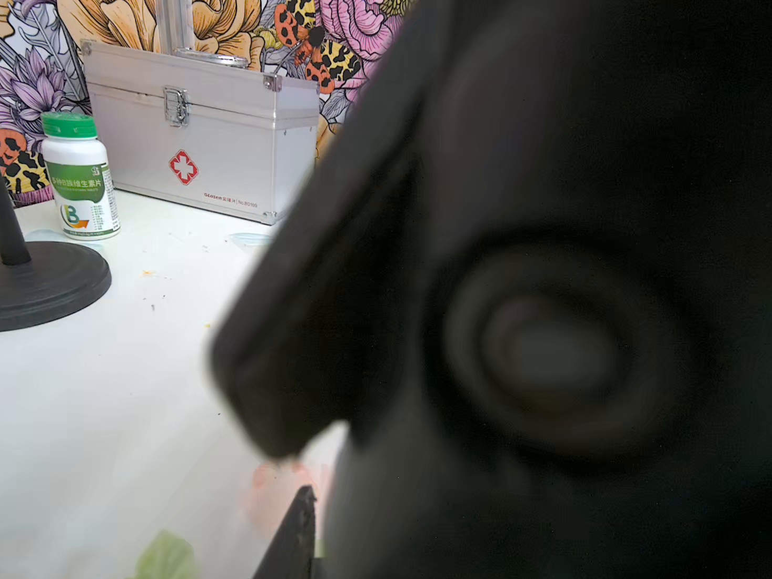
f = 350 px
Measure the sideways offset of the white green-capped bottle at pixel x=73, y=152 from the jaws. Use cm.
left by 27 centimetres
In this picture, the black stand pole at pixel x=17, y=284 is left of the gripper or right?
left
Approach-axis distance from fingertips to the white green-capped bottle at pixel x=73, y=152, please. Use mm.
about 296 millimetres
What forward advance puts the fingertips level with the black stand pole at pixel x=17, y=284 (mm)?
about 176 millimetres
